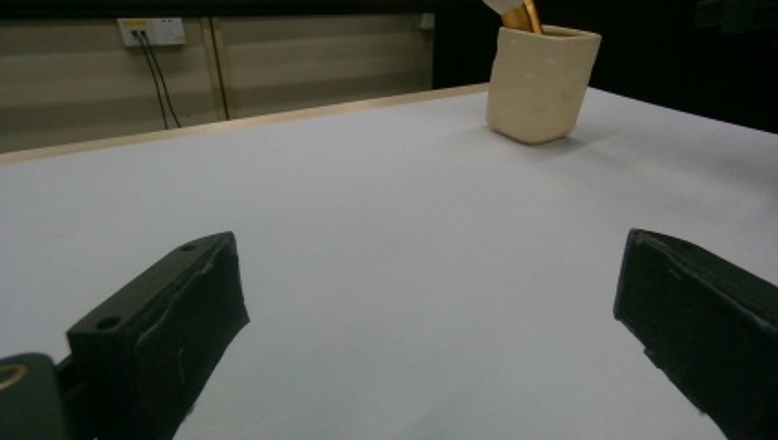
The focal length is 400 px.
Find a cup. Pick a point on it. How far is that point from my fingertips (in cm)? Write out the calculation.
Where the fingertips would meet: at (423, 247), depth ≈ 11.4 cm
Cup: at (544, 63), depth ≈ 38.0 cm
Forward = object depth − fingertip depth = 38.0 − 11.4 = 26.6 cm
Right of the fingertips ≈ 13.8 cm
Down from the fingertips ≈ -15.9 cm
Straight-line distance = √(forward² + right² + down²) = √(26.6² + 13.8² + (-15.9)²) = 33.9 cm
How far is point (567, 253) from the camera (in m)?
0.267
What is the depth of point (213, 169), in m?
0.348
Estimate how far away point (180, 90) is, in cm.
133.9
